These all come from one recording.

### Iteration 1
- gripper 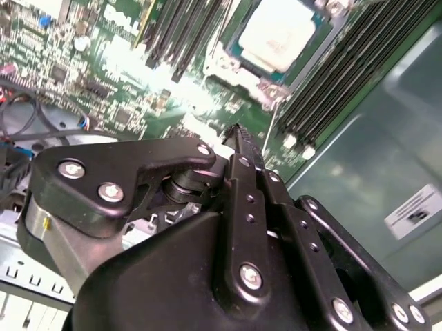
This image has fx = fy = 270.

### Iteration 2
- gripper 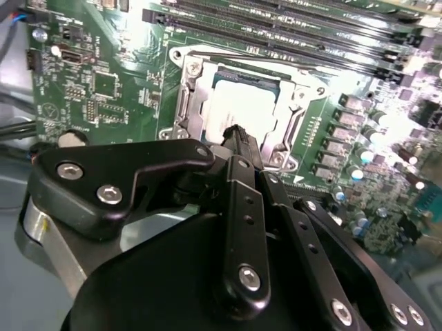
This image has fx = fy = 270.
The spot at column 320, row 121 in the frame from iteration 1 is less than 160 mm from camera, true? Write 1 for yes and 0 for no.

0

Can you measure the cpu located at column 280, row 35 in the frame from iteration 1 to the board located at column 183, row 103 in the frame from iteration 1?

I'd say 92 mm.

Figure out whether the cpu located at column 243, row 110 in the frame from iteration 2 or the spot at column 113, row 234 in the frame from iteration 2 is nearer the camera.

I'd say the spot at column 113, row 234 in the frame from iteration 2.

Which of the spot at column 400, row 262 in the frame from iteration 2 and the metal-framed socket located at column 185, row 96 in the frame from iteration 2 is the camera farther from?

The spot at column 400, row 262 in the frame from iteration 2, I'd say.

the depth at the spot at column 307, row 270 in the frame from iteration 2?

It's 76 mm away.

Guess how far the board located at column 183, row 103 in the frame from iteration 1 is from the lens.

232 mm, roughly.

